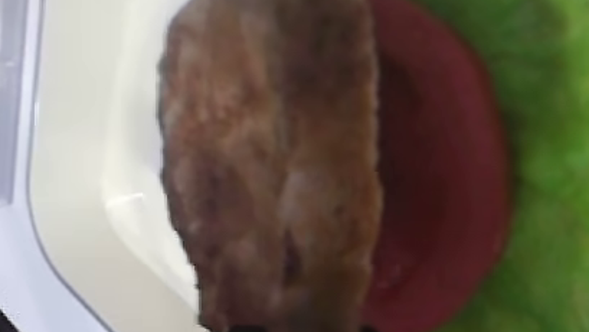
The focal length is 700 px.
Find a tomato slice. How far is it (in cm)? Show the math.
Pixel: (438, 184)
Opposite edges: (437, 328), (439, 21)
Apparent size = sqrt((439 - 437)**2 + (328 - 21)**2) = 307 px
Actual size ~ 6.1 cm
Distance from the camera = focal length * actual size / apparent size = 700 * 6.1 / 307 = 13.9 cm
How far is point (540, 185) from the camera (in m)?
0.133
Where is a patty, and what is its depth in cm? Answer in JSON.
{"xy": [274, 140], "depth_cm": 10.6}
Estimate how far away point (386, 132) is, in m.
0.134
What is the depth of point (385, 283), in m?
0.148
